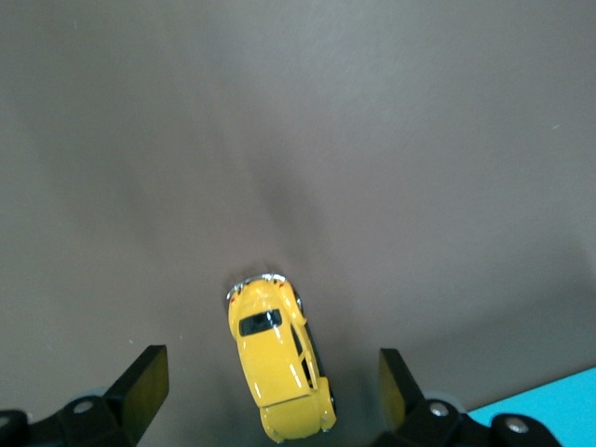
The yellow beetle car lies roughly 2 inches from the fingertips.
